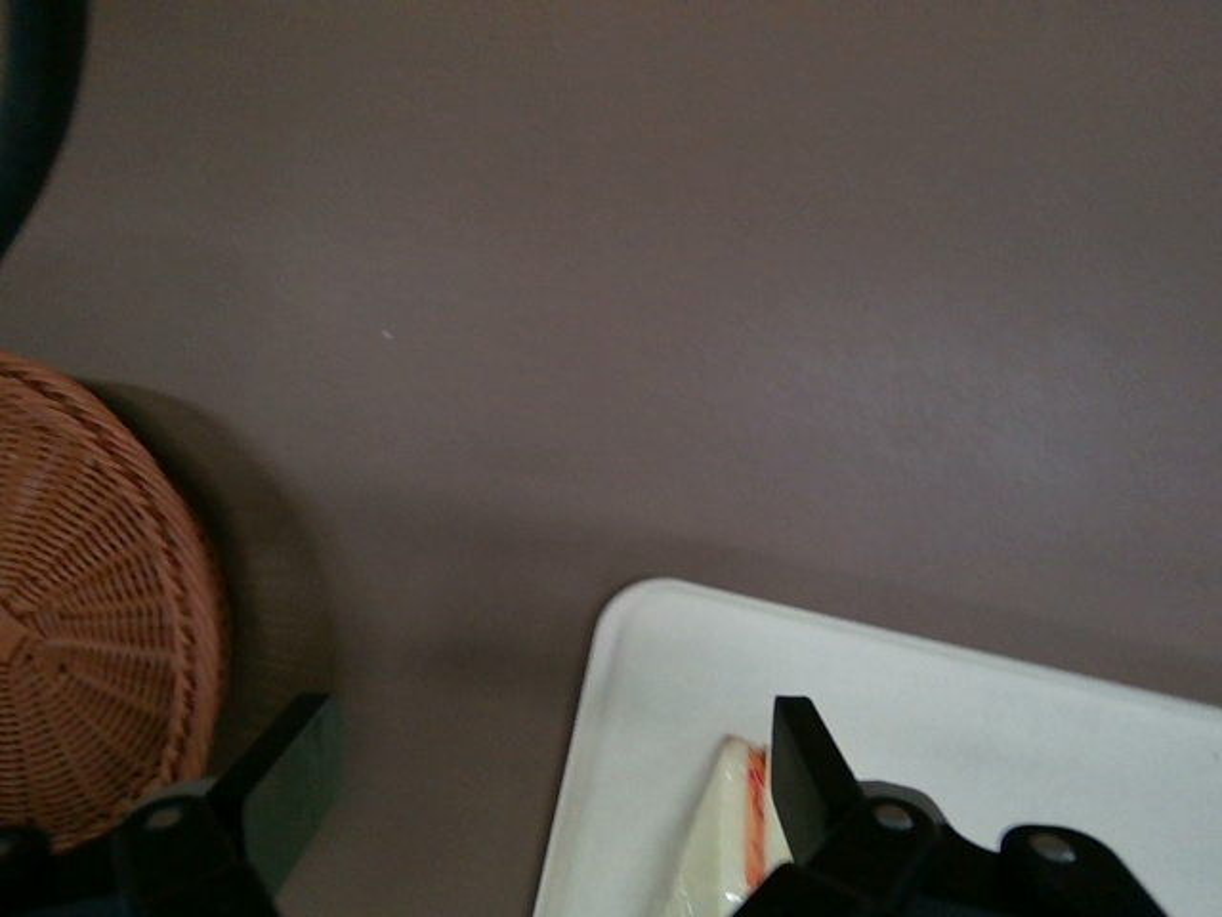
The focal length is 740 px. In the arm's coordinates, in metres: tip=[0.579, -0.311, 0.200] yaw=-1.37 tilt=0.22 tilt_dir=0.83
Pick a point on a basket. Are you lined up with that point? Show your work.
Basket: at (96, 650)
Spot straight below the gripper: (643, 582)
Error right in the picture ≈ -0.283 m
Error up in the picture ≈ -0.037 m
Picture right, in the arm's axes = (cos(yaw), sin(yaw)) = (cos(-1.37), sin(-1.37)) = (0.199, -0.980)
Picture up, in the arm's axes = (-sin(yaw), cos(yaw)) = (0.980, 0.199)
Move = error right × picture right + error up × picture up = -0.283 × (0.199, -0.980) + (-0.037) × (0.980, 0.199) = (-0.093, 0.270) m
Goal = tip + move = (0.579, -0.311) + (-0.093, 0.270) = (0.486, -0.041) m
Length of the move = √((-0.093)² + 0.270²) = 0.286 m
Lined up (within 0.02 m)? 0.286 ≥ 0.02, so no
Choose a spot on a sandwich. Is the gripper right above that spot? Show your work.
Sandwich: at (726, 843)
Spot straight below the gripper: (643, 582)
Error right in the picture ≈ 0.039 m
Error up in the picture ≈ -0.122 m
Picture right, in the arm's axes = (cos(yaw), sin(yaw)) = (cos(-1.37), sin(-1.37)) = (0.199, -0.980)
Picture up, in the arm's axes = (-sin(yaw), cos(yaw)) = (0.980, 0.199)
Move = error right × picture right + error up × picture up = 0.039 × (0.199, -0.980) + (-0.122) × (0.980, 0.199) = (-0.112, -0.062) m
Goal = tip + move = (0.579, -0.311) + (-0.112, -0.062) = (0.467, -0.373) m
Length of the move = √((-0.112)² + (-0.062)²) = 0.128 m
Lined up (within 0.02 m)? 0.128 ≥ 0.02, so no
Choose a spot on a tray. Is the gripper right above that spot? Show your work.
Tray: at (993, 709)
Spot straight below the gripper: (643, 582)
Error right in the picture ≈ 0.162 m
Error up in the picture ≈ -0.058 m
Picture right, in the arm's axes = (cos(yaw), sin(yaw)) = (cos(-1.37), sin(-1.37)) = (0.199, -0.980)
Picture up, in the arm's axes = (-sin(yaw), cos(yaw)) = (0.980, 0.199)
Move = error right × picture right + error up × picture up = 0.162 × (0.199, -0.980) + (-0.058) × (0.980, 0.199) = (-0.025, -0.170) m
Goal = tip + move = (0.579, -0.311) + (-0.025, -0.170) = (0.554, -0.481) m
Length of the move = √((-0.025)² + (-0.170)²) = 0.172 m
Lined up (within 0.02 m)? 0.172 ≥ 0.02, so no
